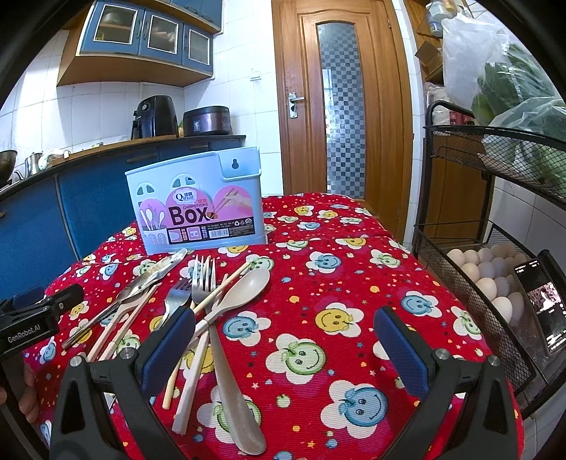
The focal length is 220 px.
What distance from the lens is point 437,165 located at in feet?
2.650

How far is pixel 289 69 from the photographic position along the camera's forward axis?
1.064 metres

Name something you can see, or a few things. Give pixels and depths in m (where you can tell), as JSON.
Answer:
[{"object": "beige plastic spoon", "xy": [244, 287], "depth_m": 0.199}, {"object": "red smiley-flower cloth", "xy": [354, 301], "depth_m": 0.176}, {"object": "wooden door", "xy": [340, 99], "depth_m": 1.100}, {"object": "black wire rack", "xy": [495, 283]}]

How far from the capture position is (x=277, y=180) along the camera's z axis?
4.864ft

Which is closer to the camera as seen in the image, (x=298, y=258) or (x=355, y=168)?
(x=298, y=258)

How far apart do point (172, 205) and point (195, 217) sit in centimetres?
3.6

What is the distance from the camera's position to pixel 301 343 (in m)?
0.143

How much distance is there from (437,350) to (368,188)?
1.401 metres

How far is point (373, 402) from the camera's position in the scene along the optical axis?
0.094 meters

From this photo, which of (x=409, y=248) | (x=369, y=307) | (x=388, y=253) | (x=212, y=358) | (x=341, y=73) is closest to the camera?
(x=212, y=358)

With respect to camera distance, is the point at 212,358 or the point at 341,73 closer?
the point at 212,358

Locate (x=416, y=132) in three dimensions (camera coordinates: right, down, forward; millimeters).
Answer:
(837, -714, 1040)

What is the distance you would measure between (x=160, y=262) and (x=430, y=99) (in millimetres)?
1337

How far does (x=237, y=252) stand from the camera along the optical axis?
26.3cm

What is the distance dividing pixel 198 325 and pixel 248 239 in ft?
0.508

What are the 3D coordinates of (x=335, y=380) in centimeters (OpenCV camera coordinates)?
(3.2, 8.4, 11.4)

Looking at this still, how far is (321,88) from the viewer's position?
1087 mm

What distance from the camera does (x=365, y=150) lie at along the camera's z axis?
1208 millimetres
